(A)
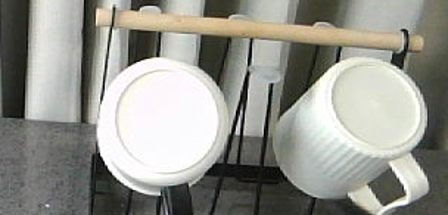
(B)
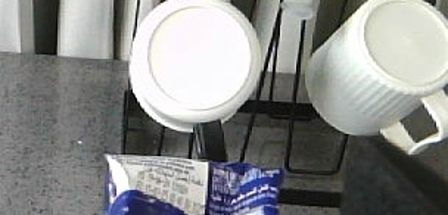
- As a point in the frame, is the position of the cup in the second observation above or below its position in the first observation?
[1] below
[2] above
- 2
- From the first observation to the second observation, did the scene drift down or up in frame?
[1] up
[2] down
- 1
